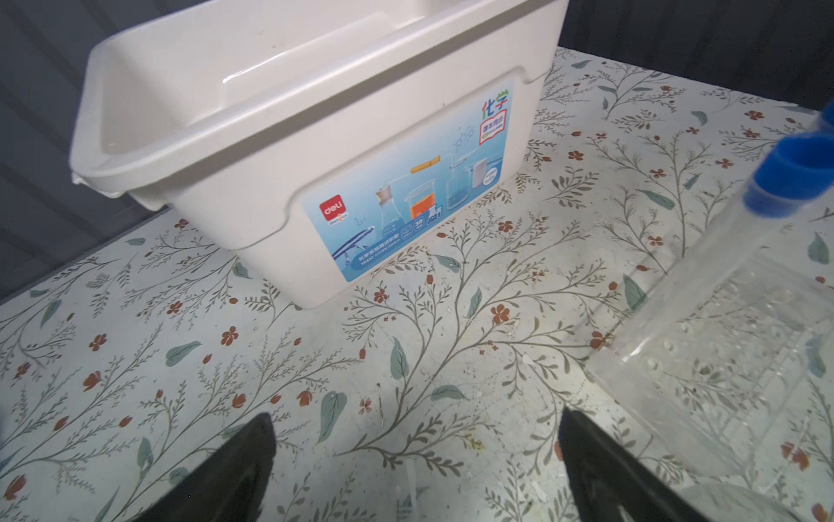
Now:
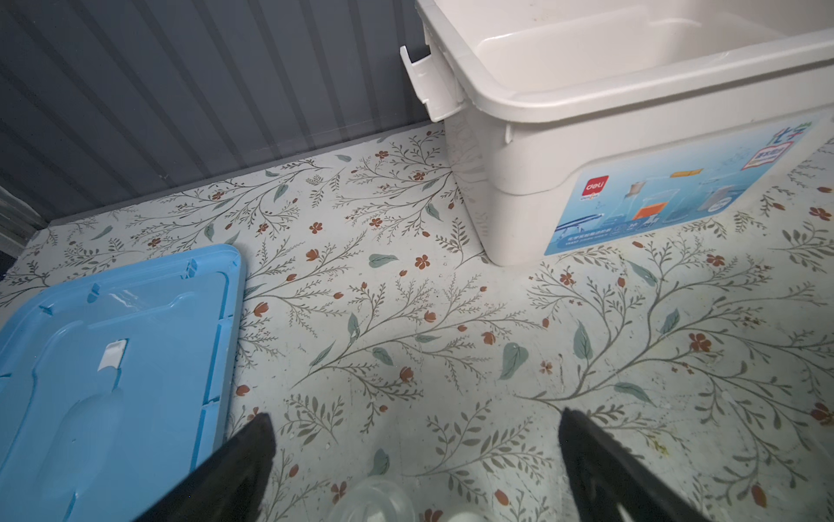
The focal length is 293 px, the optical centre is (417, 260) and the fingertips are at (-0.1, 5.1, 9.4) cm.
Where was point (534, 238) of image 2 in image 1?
[316, 274]
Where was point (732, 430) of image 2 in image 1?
[533, 392]
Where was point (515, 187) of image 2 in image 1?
[232, 242]
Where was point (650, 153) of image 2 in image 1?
[363, 162]
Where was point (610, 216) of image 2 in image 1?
[384, 225]
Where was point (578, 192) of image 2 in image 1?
[321, 220]
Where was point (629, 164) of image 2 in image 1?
[351, 178]
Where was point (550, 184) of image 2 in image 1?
[273, 226]
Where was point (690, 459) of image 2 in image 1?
[502, 442]
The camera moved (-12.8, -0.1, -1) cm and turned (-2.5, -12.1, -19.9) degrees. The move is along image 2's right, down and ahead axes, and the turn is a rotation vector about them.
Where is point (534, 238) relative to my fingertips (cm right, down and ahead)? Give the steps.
Same point in image 1: (316, 274)
Lens distortion: small
With the camera's turn undone = (316, 274) rotated by (2.5, 12.1, 19.9) degrees = (384, 238)
Parallax in x = 384 - 534 = -150 px
Pixels from centre = 384 - 417 = -33 px
Depth = (focal length * move right - pixels from centre * move ahead) / parallax = (293 * (-12.8) - (-33) * (-1)) / (-150) = (-3750.4 - 33) / (-150) = -3783.4 / (-150) = 25.2 cm
Right of the camera = (x - centre x) * depth / focal length = (534 - 417) * 25.2 / 293 = 10.1 cm
Down from the camera = (y - centre y) * depth / focal length = (238 - 260) * 25.2 / 293 = -1.9 cm
From the fingertips = (right, down, depth) - fingertips = (10.1, -1.9, 25.2) - (-0.1, 5.1, 9.4) = (10.2, -7.0, 15.8) cm
Would the fingertips close on that exact spot? no
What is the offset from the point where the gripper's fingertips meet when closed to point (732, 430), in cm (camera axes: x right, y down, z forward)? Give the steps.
Same point in image 1: (533, 392)
Lens distortion: small
With the camera's turn undone = (533, 392) rotated by (2.5, 12.1, 19.9) degrees = (551, 433)
Parallax in x = 551 - 732 = -181 px
Pixels from centre = 551 - 417 = 134 px
Depth = (focal length * move right - pixels from centre * move ahead) / parallax = (293 * (-12.8) - 134 * (-1)) / (-181) = (-3750.4 - (-134)) / (-181) = -3616.4 / (-181) = 20.0 cm
Right of the camera ≈ 21.5 cm
Down from the camera ≈ 10.8 cm
From the fingertips = (right, down, depth) - fingertips = (21.5, 10.8, 20.0) - (-0.1, 5.1, 9.4) = (21.6, 5.7, 10.6) cm
Would the fingertips close on that exact spot? no
